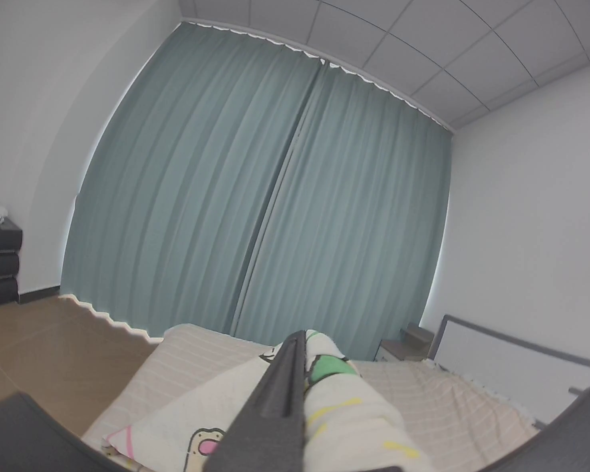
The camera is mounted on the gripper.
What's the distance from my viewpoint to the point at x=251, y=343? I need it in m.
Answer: 1.18
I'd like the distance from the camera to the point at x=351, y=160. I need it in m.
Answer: 1.67
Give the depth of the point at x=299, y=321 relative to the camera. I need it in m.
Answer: 1.57
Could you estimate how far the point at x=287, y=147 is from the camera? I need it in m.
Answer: 1.57
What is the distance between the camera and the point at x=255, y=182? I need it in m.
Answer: 1.52
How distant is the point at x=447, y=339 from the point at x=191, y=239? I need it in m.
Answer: 2.22
